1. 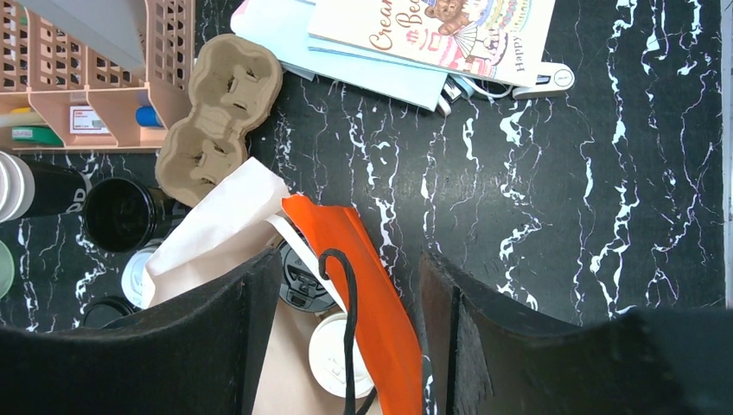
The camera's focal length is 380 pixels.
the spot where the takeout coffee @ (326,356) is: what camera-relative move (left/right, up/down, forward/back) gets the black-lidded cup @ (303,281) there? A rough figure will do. Right by 3cm, down by 8cm, back by 0cm
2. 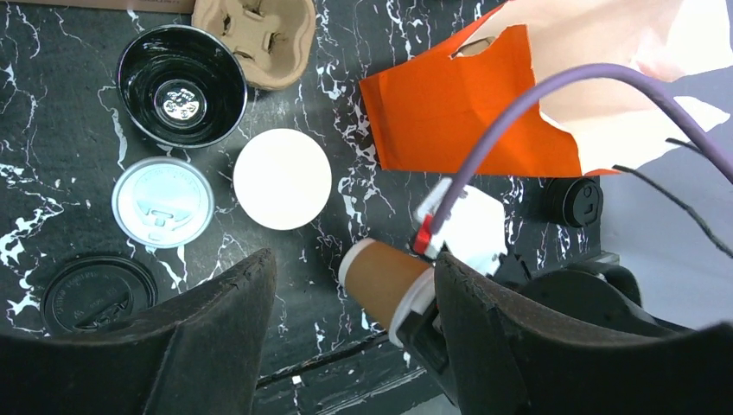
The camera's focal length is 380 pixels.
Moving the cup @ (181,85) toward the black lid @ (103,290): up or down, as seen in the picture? Down
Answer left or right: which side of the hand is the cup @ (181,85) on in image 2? Left
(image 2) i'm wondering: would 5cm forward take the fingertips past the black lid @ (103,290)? No
